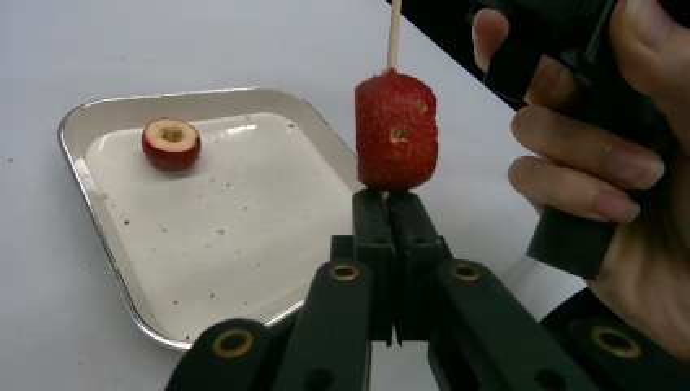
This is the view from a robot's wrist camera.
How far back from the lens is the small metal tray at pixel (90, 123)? I'd say 18.4 cm.
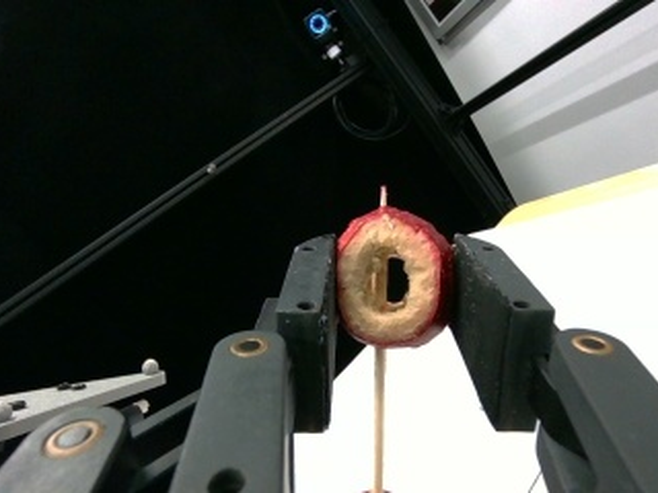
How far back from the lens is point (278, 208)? I'd say 139.1 cm.
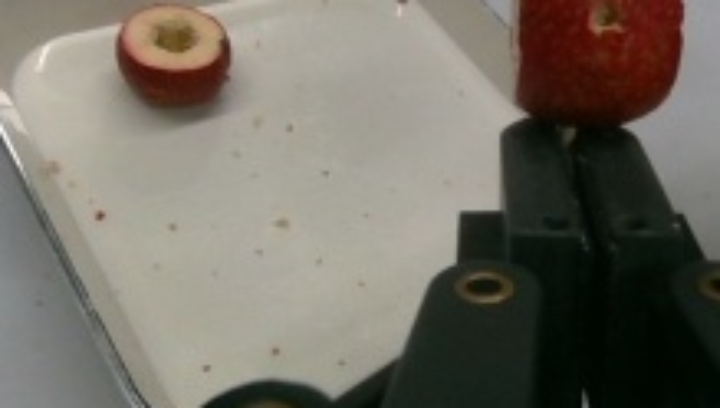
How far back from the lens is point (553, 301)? I'd say 8.0 cm.
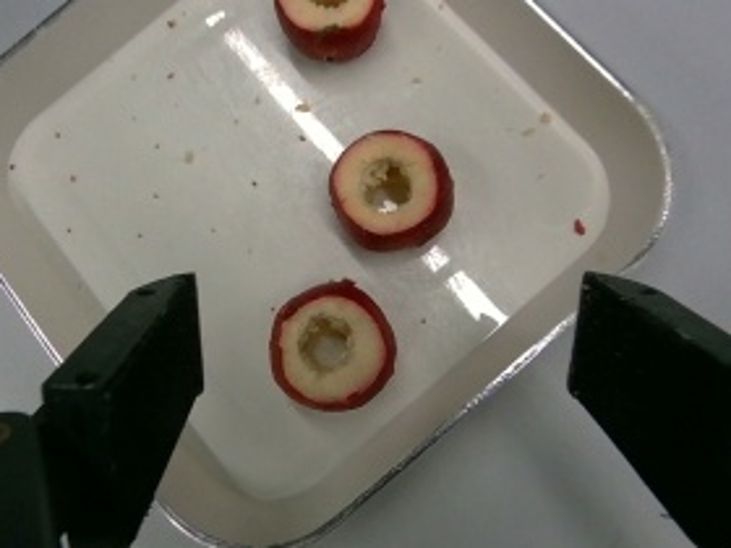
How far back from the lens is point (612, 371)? I'd say 9.0 cm.
